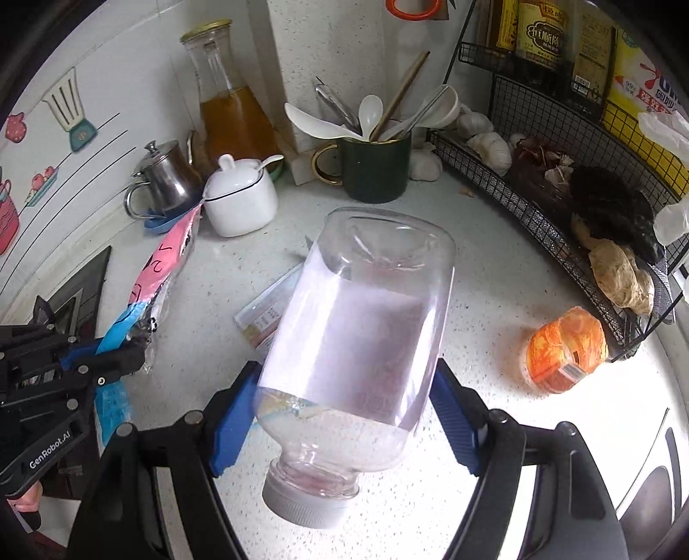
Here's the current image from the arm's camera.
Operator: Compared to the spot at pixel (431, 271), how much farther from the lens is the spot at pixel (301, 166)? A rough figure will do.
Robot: 22 centimeters
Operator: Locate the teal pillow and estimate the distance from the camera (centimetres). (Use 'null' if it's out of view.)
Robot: null
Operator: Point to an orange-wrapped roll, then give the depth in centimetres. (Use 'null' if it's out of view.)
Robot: (564, 349), 14 centimeters
